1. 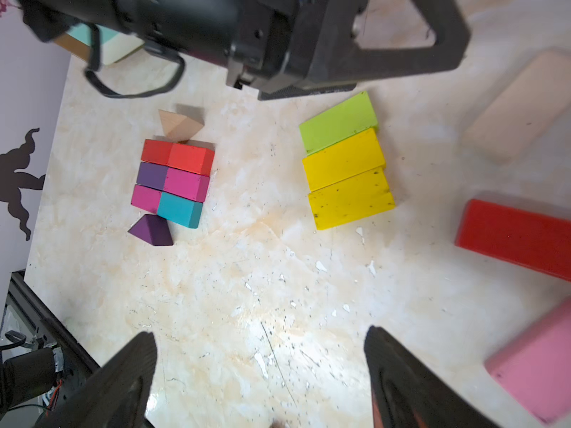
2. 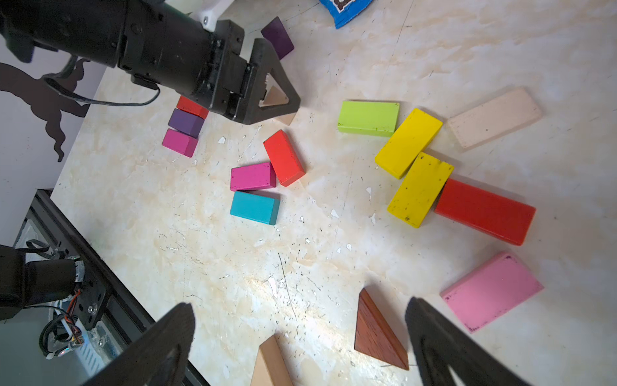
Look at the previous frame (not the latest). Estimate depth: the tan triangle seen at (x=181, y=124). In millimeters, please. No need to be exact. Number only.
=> 267
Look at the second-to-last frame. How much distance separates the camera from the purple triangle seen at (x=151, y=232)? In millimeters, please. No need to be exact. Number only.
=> 272
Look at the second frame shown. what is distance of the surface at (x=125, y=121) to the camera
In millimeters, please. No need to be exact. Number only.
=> 429
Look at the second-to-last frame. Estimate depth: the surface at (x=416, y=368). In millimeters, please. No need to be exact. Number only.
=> 76
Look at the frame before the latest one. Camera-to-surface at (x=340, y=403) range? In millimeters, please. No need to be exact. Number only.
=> 201
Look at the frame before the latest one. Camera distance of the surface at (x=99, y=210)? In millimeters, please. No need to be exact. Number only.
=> 374
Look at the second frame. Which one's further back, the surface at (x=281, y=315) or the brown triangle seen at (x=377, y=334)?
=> surface at (x=281, y=315)
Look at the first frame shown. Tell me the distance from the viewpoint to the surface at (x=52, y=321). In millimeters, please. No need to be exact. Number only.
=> 408
